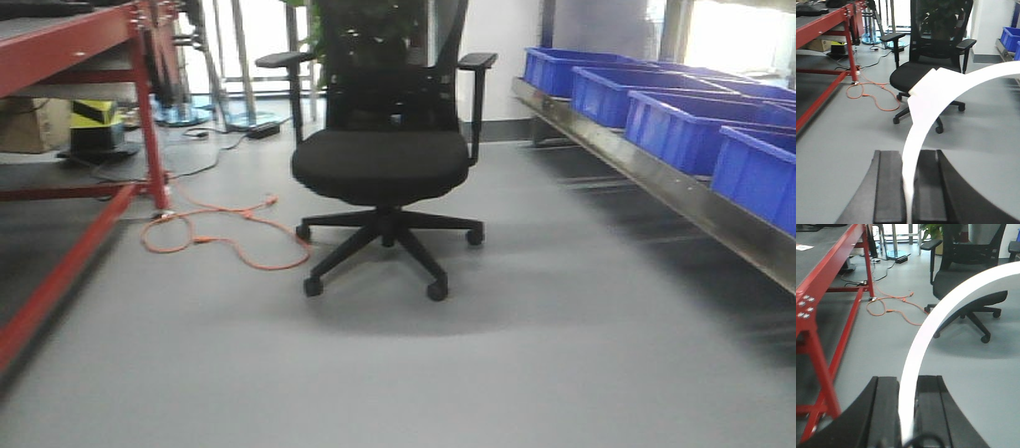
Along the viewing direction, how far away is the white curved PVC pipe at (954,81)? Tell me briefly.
Somewhere near 0.10 m.
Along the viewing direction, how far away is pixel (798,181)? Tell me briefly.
Somewhere near 1.46 m.
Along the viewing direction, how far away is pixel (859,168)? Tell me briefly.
Somewhere near 1.54 m.
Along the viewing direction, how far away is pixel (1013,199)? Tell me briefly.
Somewhere near 1.35 m.
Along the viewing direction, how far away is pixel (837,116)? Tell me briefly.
Somewhere near 2.07 m.
